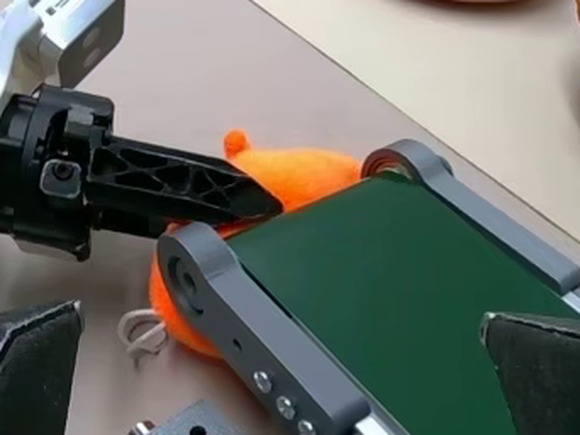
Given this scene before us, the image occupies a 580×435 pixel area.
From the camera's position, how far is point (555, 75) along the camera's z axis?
0.473m

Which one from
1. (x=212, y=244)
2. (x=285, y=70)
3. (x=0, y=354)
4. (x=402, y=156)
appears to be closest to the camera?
(x=0, y=354)

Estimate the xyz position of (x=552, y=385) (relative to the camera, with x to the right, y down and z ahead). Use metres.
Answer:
(0.033, 0.021, 0.086)

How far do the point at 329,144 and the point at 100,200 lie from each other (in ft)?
0.585

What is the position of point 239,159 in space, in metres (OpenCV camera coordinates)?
(-0.022, -0.024, 0.290)

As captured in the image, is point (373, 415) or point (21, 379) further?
point (373, 415)

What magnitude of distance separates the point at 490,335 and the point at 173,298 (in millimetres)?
155

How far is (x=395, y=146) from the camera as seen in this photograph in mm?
283

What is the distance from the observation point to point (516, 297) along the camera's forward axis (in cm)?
23.3

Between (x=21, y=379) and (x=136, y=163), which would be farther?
(x=136, y=163)

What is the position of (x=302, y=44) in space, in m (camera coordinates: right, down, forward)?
(0.008, -0.118, 0.480)

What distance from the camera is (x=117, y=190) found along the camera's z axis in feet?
0.784

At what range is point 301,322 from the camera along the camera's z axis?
213 mm

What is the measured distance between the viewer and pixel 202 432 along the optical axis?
0.221 metres

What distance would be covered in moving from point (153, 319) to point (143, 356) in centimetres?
1.9

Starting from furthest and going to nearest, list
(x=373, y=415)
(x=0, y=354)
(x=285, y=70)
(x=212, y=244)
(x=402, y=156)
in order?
1. (x=285, y=70)
2. (x=402, y=156)
3. (x=212, y=244)
4. (x=373, y=415)
5. (x=0, y=354)

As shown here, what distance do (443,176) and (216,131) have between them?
157 millimetres

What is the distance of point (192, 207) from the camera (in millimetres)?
248

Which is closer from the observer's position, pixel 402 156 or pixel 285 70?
pixel 402 156

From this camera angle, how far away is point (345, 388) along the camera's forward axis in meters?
0.194

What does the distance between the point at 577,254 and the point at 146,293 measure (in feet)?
0.682

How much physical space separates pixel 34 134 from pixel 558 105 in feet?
1.089

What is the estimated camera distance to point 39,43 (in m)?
0.256
